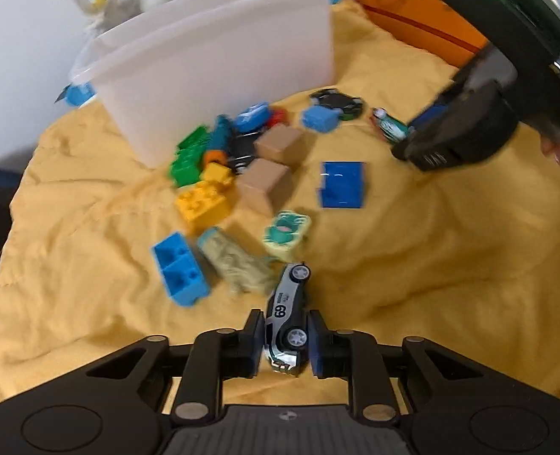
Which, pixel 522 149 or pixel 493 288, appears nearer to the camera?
pixel 493 288

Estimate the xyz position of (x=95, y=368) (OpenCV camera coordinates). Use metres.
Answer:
(-0.051, 0.038, 0.071)

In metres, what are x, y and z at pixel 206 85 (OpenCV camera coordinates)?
(-0.069, -0.135, 0.274)

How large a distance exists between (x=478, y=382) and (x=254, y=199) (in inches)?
7.48

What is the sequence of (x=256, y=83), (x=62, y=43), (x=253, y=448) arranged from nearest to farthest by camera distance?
(x=253, y=448) → (x=256, y=83) → (x=62, y=43)

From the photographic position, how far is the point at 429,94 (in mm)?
293

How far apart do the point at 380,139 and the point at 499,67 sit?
141 millimetres

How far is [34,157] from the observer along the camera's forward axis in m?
0.382

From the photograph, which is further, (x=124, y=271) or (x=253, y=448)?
(x=124, y=271)

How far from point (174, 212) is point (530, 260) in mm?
272

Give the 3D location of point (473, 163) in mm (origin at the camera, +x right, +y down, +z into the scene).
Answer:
(93, -32, 131)

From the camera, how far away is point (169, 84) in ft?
0.838

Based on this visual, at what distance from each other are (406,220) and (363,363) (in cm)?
14.5

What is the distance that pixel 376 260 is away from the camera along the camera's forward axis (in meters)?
0.189

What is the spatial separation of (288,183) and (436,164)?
110 mm

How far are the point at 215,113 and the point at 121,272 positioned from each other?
0.584 feet

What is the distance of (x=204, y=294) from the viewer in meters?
0.199

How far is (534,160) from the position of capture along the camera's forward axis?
209mm

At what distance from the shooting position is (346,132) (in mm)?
277

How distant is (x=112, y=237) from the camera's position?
0.822ft

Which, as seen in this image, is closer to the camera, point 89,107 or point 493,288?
point 493,288

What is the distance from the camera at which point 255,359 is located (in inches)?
3.88

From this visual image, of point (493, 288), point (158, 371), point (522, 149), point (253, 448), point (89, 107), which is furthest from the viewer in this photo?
point (89, 107)
